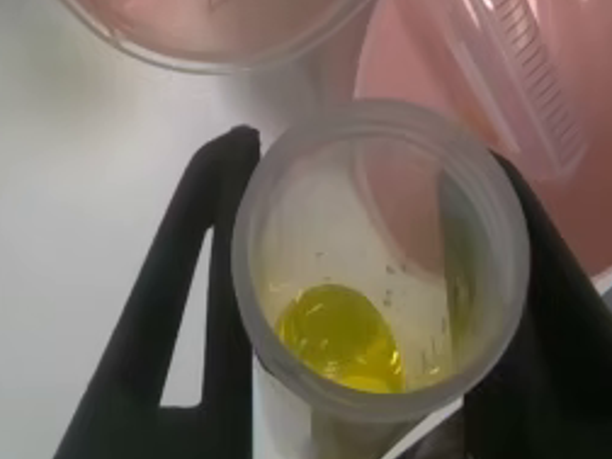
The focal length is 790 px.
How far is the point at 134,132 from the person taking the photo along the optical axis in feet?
0.868

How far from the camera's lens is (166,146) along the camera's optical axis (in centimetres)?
27.1

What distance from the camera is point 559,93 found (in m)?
0.302

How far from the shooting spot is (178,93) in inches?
10.42

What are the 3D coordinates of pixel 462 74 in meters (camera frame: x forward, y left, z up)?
(0.292, -0.058, 0.058)

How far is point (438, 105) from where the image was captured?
0.300 m

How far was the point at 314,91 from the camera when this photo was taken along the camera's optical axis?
0.286m

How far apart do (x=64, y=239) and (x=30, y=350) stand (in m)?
0.045

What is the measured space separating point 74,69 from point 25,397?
4.86 inches

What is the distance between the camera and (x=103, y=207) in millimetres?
271

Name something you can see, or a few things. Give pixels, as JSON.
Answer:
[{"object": "emptied clear tube", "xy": [520, 20]}]

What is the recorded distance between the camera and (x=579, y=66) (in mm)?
300

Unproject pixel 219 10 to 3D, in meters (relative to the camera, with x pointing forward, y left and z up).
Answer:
(0.259, 0.029, 0.073)
